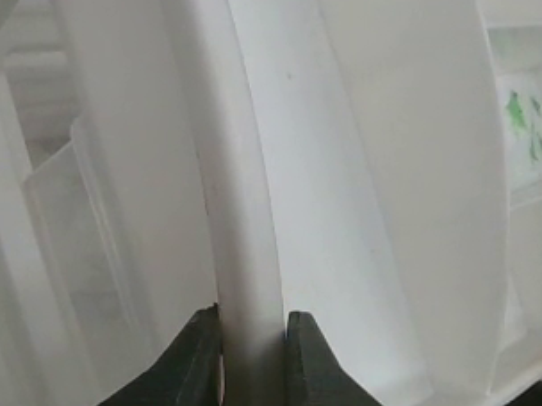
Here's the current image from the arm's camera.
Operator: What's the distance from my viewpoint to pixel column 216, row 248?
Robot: The depth is 0.124 meters.
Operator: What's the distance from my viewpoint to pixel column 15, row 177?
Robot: The depth is 0.209 meters.
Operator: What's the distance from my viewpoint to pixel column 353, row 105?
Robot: The depth is 0.236 meters.
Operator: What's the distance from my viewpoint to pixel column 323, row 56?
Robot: The depth is 0.235 meters.
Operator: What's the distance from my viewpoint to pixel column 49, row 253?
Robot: The depth is 0.208 meters.
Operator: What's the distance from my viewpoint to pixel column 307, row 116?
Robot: The depth is 0.226 meters.
